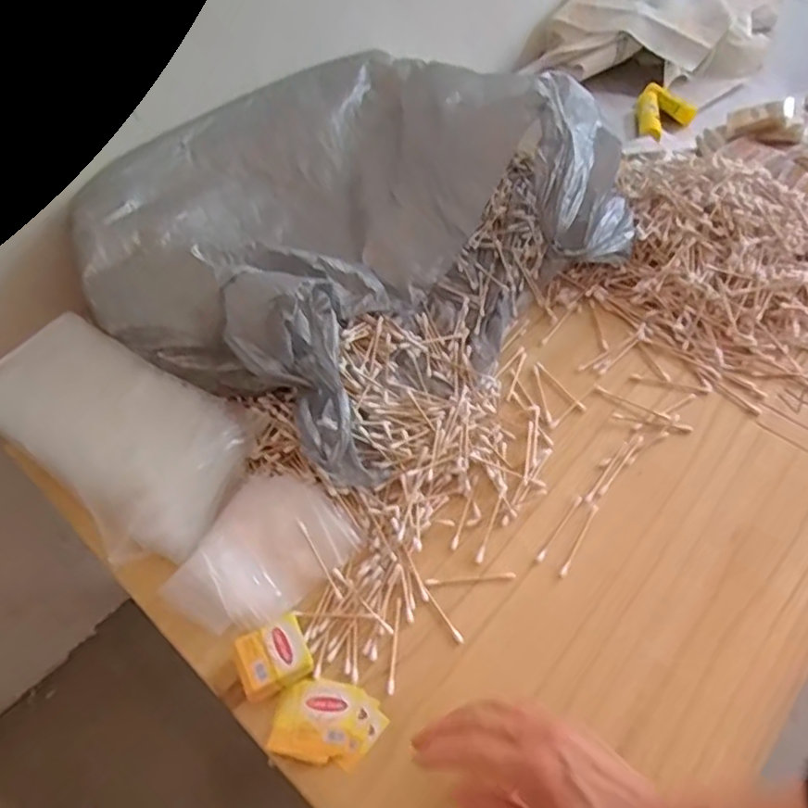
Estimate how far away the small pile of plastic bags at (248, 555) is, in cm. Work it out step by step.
Edges: (320, 489), (210, 630)
Physical size: about 14.4 cm
Apparent size = sqrt((320 - 210)^2 + (630 - 489)^2) = 179 px
Focal length: about 650 px
Depth = focal length * physical size / apparent size = 650 * 14.4 / 179 = 52.3 cm
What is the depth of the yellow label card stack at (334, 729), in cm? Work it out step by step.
Edges: (278, 703), (383, 731)
Physical size: about 7.6 cm
Apparent size = sqrt((383 - 278)^2 + (731 - 703)^2) = 109 px
Depth = focal length * physical size / apparent size = 650 * 7.6 / 109 = 45.3 cm
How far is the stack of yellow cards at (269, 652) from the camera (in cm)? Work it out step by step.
Edges: (238, 674), (306, 642)
Physical size: about 5.4 cm
Apparent size = sqrt((306 - 238)^2 + (674 - 642)^2) = 75 px
Depth = focal length * physical size / apparent size = 650 * 5.4 / 75 = 46.8 cm
